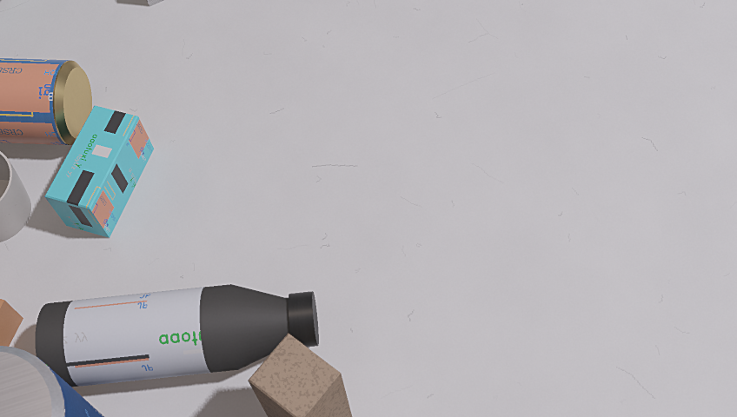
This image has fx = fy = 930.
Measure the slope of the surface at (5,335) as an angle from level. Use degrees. 90 degrees
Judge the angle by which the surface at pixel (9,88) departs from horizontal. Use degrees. 17 degrees
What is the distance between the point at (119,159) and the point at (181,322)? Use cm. 12 cm
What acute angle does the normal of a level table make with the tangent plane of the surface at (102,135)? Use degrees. 90 degrees
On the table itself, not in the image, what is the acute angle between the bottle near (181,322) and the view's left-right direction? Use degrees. 5 degrees
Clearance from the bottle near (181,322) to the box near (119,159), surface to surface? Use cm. 5 cm
